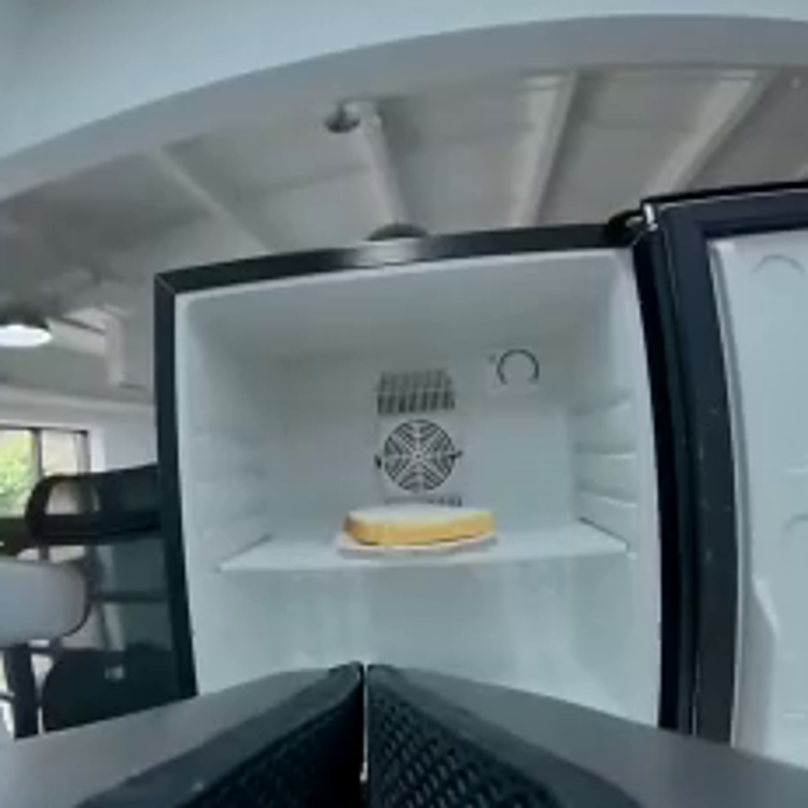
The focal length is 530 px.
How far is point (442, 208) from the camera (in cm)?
399.5
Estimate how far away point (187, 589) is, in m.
0.413
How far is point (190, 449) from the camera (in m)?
0.425
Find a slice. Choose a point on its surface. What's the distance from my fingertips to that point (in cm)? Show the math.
Where the fingertips would meet: pixel (339, 662), depth ≈ 10.7 cm
Slice: pixel (417, 526), depth ≈ 43.9 cm
Ahead = object depth − fingertip depth = 43.9 − 10.7 = 33.2 cm
Right of the fingertips ≈ 4.6 cm
Down from the fingertips ≈ 4.2 cm
Distance = √(ahead² + right² + down²) = √(33.2² + 4.6² + 4.2²) = 33.8 cm
